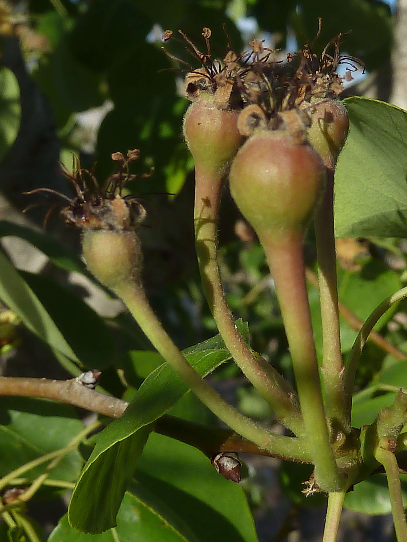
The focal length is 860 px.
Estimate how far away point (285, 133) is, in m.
0.09
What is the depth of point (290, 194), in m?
0.09
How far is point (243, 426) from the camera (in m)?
0.10
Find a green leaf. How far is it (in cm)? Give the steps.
Position in the image: (128, 426)
Opposite edges: (71, 524), (240, 321)
Size in the image = sqrt((240 - 71)**2 + (524 - 321)**2) = 264 px
True size ~ 3.4 cm
Depth = focal length * true size / size in the image = 860 * 3.4 / 264 = 11.1 cm
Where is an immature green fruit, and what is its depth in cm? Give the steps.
Position in the image: (277, 182)
Opposite edges: (268, 130), (284, 235)
Size in the image = sqrt((284 - 268)**2 + (235 - 130)**2) = 106 px
True size ~ 1.1 cm
Depth = focal length * true size / size in the image = 860 * 1.1 / 106 = 8.9 cm
